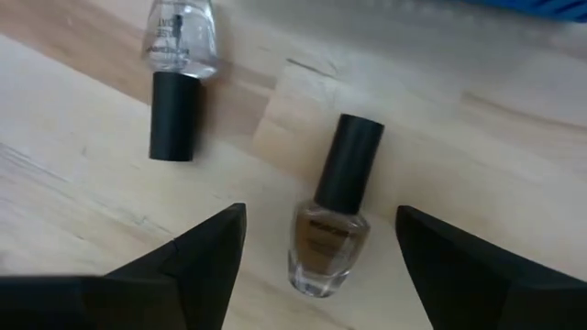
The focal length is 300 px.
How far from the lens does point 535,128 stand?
101mm

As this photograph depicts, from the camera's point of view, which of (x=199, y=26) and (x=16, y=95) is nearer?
(x=199, y=26)

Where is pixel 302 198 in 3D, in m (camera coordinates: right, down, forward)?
(0.003, 0.012, 0.115)

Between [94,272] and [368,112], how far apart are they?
135mm

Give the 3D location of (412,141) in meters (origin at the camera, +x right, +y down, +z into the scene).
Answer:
(0.042, -0.009, 0.107)

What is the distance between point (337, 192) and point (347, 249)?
0.067ft

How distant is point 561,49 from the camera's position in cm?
9.8

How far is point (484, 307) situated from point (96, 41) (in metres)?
0.158

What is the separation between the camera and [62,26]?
12.2 cm

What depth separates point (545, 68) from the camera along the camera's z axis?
0.324 ft

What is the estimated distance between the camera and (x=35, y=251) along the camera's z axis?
0.135m

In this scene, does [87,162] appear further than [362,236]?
Yes

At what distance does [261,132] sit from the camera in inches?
4.51

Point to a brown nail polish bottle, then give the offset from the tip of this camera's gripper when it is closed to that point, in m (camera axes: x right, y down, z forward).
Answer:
(323, 247), offset (-0.001, 0.009, -0.008)

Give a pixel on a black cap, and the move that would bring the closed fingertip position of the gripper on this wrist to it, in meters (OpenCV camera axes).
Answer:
(349, 164), offset (0.008, -0.019, -0.011)

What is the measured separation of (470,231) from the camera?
4.22 inches

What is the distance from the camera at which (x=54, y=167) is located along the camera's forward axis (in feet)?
0.424

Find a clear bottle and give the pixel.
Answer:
[183, 37]

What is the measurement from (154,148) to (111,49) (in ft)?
0.166
